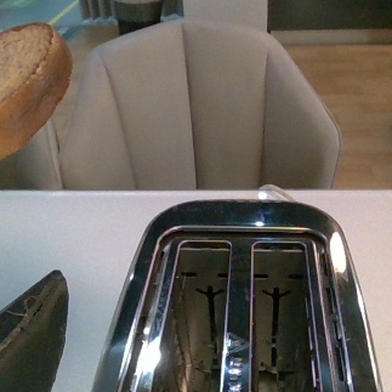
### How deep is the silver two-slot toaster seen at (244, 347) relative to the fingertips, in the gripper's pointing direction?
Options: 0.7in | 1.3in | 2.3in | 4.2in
4.2in

